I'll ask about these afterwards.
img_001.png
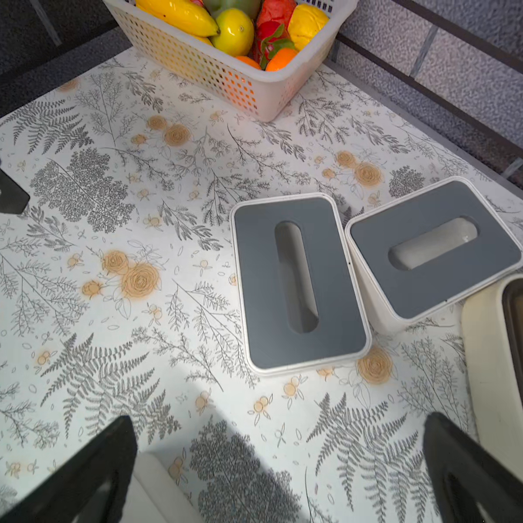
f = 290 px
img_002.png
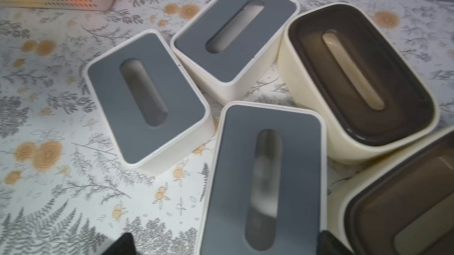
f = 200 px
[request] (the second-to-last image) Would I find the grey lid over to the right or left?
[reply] Right
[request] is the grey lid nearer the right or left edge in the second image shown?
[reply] Left
